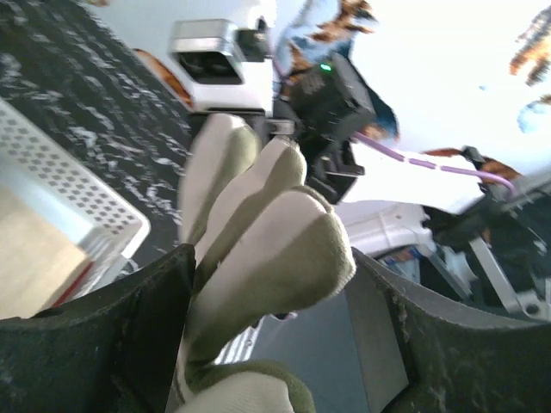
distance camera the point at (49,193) 0.461 meters
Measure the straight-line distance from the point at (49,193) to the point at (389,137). 0.645 meters
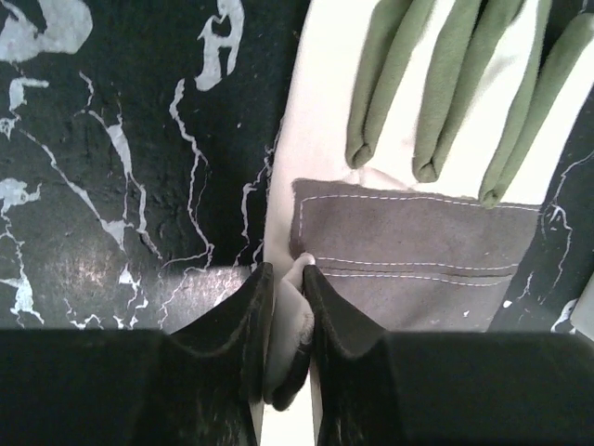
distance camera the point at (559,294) 0.224 meters
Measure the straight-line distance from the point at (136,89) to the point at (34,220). 0.058 meters
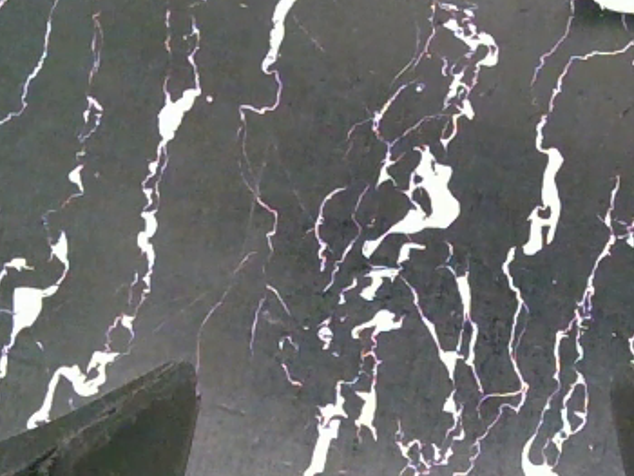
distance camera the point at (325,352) 0.317 meters
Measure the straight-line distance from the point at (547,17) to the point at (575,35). 0.016 meters
